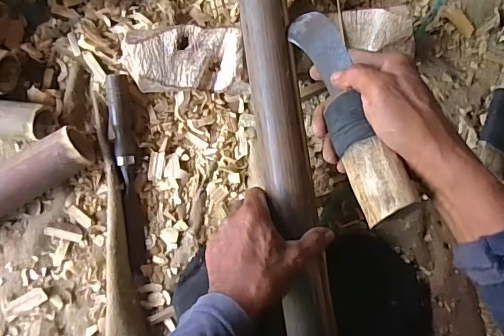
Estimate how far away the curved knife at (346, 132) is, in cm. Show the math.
Edge pixels: (305, 13), (398, 218)
Real size across the line of sight ≈ 20.0 cm
Apparent size = sqrt((398 - 305)^2 + (218 - 13)^2) = 225 px
Focal length ≈ 440 px
Depth = focal length * real size / apparent size = 440 * 20.0 / 225 = 39.1 cm
